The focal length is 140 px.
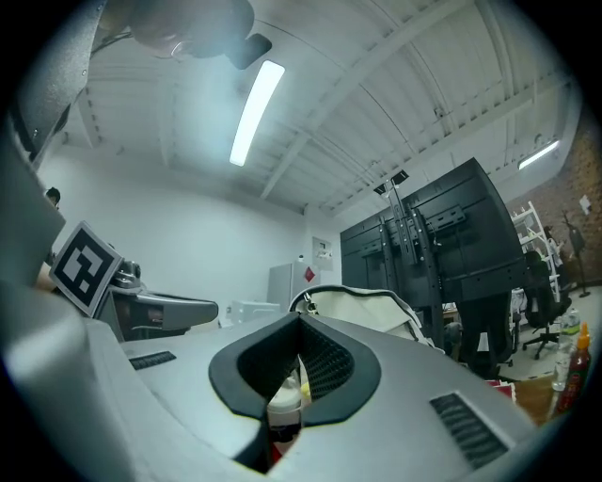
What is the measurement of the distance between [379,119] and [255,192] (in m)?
2.262

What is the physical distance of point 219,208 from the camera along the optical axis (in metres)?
2.031

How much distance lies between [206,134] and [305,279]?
2.417m

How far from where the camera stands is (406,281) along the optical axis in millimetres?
671

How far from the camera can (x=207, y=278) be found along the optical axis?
5.463ft

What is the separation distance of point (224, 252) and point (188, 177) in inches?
55.98

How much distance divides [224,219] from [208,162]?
1017 millimetres

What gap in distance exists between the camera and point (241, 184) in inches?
93.26

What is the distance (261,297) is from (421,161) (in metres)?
3.197

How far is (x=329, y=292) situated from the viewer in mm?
316

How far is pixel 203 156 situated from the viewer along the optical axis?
180.0 cm

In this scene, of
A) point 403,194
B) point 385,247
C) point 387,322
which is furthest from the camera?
point 403,194

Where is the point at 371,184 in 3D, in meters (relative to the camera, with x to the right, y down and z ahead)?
(1.104, -0.893, 2.053)

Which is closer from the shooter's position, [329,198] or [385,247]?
[385,247]

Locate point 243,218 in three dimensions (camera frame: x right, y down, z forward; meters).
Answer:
(-0.951, -0.344, 2.200)

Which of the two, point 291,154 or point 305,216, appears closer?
point 291,154

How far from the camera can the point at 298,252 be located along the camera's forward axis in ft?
8.415

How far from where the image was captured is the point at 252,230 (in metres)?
2.232

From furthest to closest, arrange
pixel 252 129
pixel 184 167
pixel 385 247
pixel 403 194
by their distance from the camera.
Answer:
pixel 403 194 > pixel 184 167 > pixel 252 129 > pixel 385 247

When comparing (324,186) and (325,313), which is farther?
(324,186)

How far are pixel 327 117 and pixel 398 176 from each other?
4.132 feet

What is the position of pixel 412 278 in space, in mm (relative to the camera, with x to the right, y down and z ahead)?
(603, 208, 648)

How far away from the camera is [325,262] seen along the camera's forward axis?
8.758 ft
